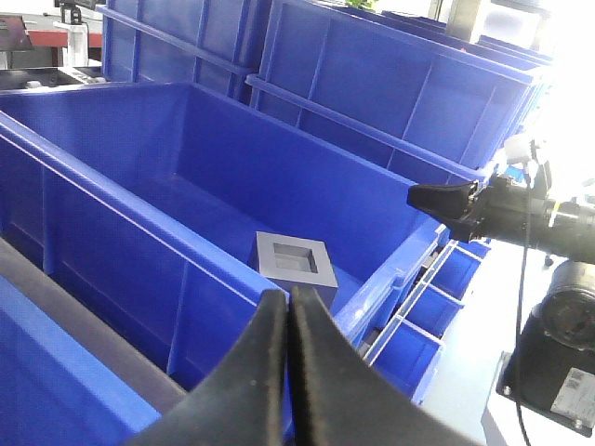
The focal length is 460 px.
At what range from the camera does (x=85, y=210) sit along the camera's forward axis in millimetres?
447

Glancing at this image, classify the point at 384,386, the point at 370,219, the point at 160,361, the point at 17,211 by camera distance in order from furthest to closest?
the point at 370,219
the point at 17,211
the point at 160,361
the point at 384,386

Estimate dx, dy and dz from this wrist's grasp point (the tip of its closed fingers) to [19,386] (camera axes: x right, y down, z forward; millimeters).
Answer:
(-169, 86, 174)

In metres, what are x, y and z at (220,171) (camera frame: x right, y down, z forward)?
(-0.109, -0.053, 0.764)

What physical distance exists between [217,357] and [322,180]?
335 mm

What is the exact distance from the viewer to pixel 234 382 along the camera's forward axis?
0.075 meters

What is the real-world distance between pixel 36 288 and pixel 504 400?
506 millimetres

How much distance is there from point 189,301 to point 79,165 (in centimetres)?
16.2

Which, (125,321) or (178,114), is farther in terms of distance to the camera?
(178,114)

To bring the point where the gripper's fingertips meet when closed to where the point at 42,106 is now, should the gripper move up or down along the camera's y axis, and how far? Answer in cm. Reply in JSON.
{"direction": "up", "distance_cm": 14.6}

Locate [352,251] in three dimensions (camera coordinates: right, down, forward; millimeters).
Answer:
(96, 70, 671)

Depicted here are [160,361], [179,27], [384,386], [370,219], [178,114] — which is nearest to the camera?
[384,386]

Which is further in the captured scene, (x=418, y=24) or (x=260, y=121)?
(x=418, y=24)

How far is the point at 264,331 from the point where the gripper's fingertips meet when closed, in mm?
28

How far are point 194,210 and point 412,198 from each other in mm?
344

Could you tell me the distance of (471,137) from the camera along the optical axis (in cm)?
71.2

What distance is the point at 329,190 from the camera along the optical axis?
2.184ft

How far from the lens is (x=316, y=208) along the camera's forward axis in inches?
26.96

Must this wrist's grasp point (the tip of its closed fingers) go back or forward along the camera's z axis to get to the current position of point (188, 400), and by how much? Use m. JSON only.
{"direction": "back", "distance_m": 0.050}

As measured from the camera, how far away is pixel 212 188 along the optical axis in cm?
78.3

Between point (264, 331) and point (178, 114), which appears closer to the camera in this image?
point (264, 331)

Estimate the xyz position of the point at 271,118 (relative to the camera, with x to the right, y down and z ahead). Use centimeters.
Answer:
(-2.4, -12.9, 69.7)

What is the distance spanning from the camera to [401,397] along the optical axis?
0.073 metres

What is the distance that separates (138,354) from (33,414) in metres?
0.154

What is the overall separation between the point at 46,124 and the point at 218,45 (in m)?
0.504

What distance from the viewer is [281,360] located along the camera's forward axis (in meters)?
0.089

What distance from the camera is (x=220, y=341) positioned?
388mm
